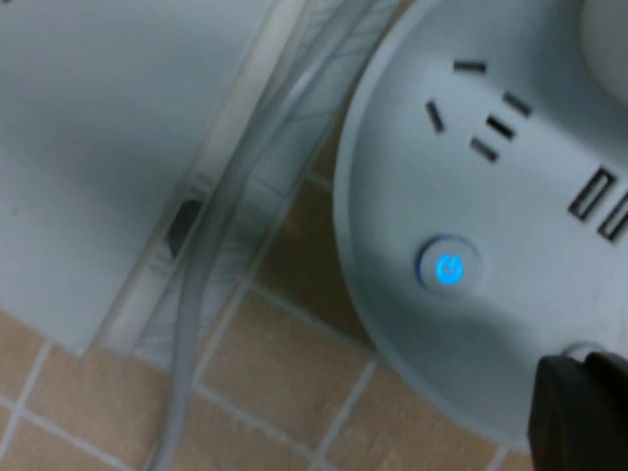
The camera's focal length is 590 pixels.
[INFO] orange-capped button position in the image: Not visible.
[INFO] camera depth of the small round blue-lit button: 14.8 centimetres.
